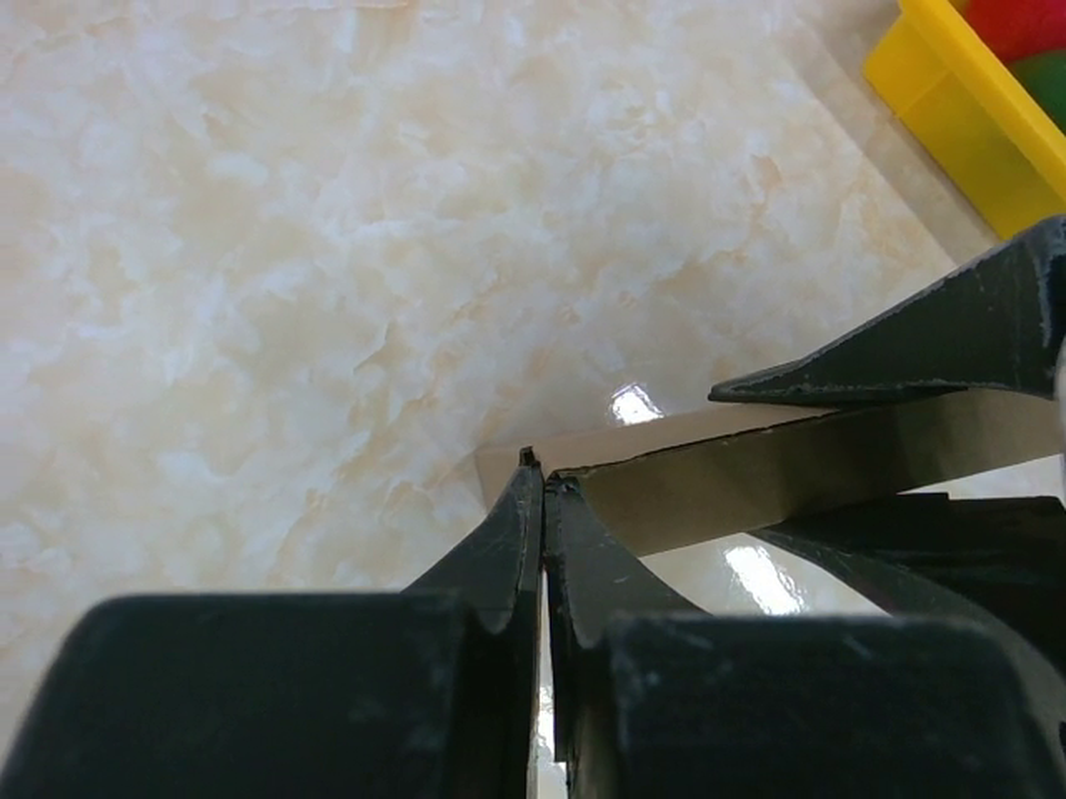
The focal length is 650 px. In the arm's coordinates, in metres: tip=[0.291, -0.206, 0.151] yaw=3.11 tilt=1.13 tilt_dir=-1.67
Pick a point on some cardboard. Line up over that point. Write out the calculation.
Cardboard: at (723, 470)
Where the gripper would land: (502, 523)
Error right in the picture ~ 0.042 m
Error up in the picture ~ 0.003 m
Picture right, in the arm's axes = (cos(yaw), sin(yaw)) = (cos(3.11), sin(3.11)) = (-1.000, 0.032)
Picture up, in the arm's axes = (-sin(yaw), cos(yaw)) = (-0.032, -1.000)
Move = error right * picture right + error up * picture up = 0.042 * (-1.000, 0.032) + 0.003 * (-0.032, -1.000) = (-0.042, -0.002) m
Target = tip + move = (0.291, -0.206) + (-0.042, -0.002) = (0.249, -0.208) m
Length of the move = sqrt((-0.042)**2 + (-0.002)**2) = 0.042 m
Lined up before moving (within 0.02 m)? 0.042 >= 0.02, so no
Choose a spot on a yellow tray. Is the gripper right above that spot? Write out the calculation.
Yellow tray: at (960, 100)
Where the gripper would land: (502, 523)
Error right in the picture ~ 0.217 m
Error up in the picture ~ 0.201 m
Picture right, in the arm's axes = (cos(yaw), sin(yaw)) = (cos(3.11), sin(3.11)) = (-1.000, 0.032)
Picture up, in the arm's axes = (-sin(yaw), cos(yaw)) = (-0.032, -1.000)
Move = error right * picture right + error up * picture up = 0.217 * (-1.000, 0.032) + 0.201 * (-0.032, -1.000) = (-0.223, -0.194) m
Target = tip + move = (0.291, -0.206) + (-0.223, -0.194) = (0.068, -0.400) m
Length of the move = sqrt((-0.223)**2 + (-0.194)**2) = 0.296 m
Lined up (within 0.02 m)? 0.296 >= 0.02, so no
